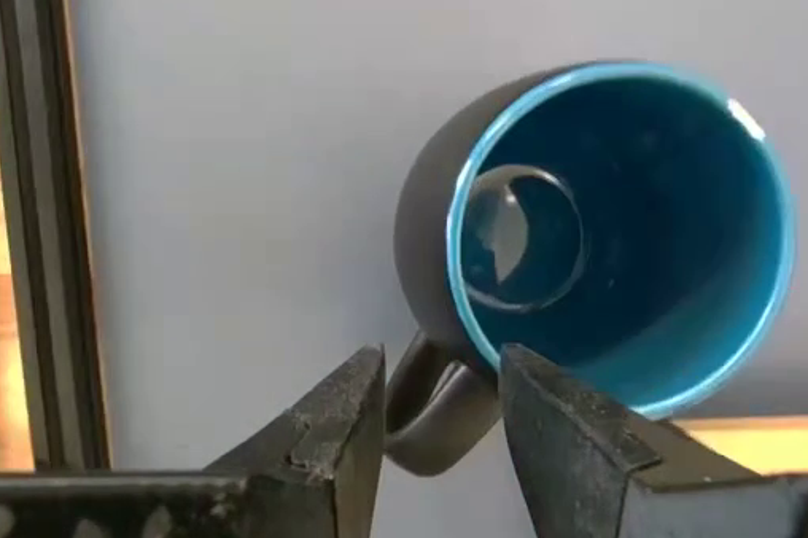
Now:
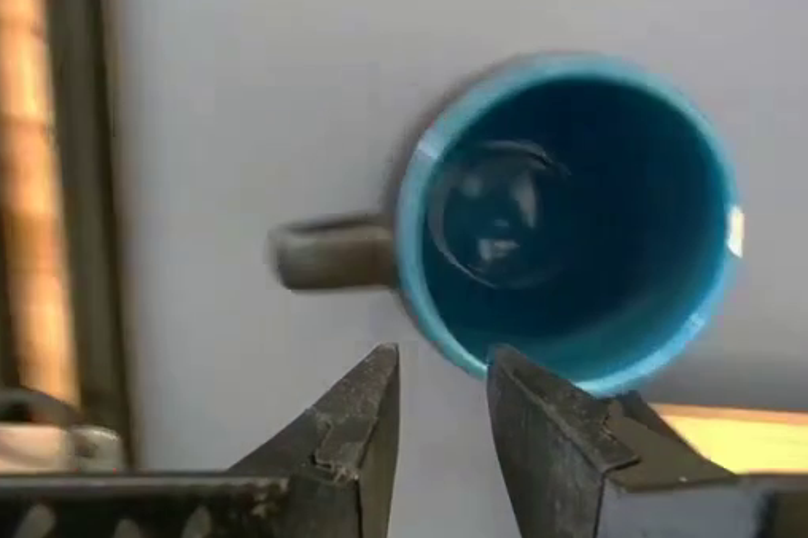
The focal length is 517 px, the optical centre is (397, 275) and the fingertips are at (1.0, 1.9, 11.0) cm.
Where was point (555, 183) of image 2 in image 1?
[565, 203]
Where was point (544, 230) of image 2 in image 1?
[560, 247]
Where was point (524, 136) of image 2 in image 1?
[526, 157]
